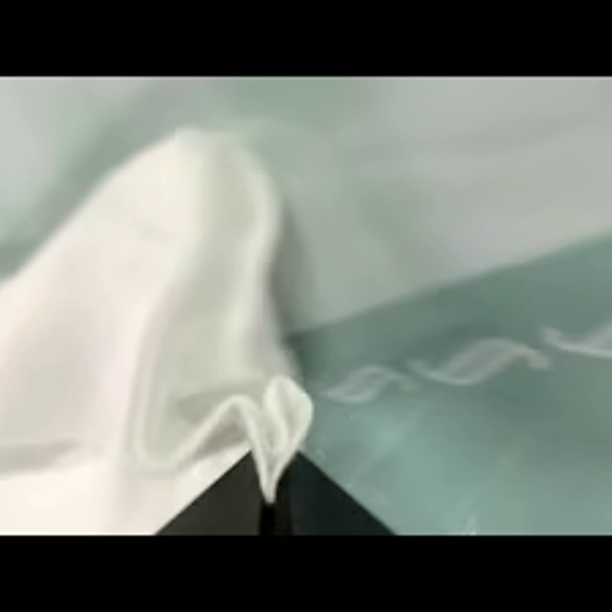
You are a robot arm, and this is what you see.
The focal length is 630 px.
What's the length of the vector from the spot at x=337, y=277 to the spot at x=605, y=249? Answer in inches. Round it. Use a full sentence.
=> The vector from the spot at x=337, y=277 to the spot at x=605, y=249 has a length of 3 inches.
If I'm looking through this camera, how far away is the spot at x=416, y=214? Answer in inches. Round it. Use a full sentence.
=> Along the camera's viewing axis, the spot at x=416, y=214 is 6 inches out.
How far does the camera sit from the spot at x=337, y=277? Answer in inches. Round it. Use a full sentence.
=> Relative to the camera, the spot at x=337, y=277 sits at a depth of 7 inches.
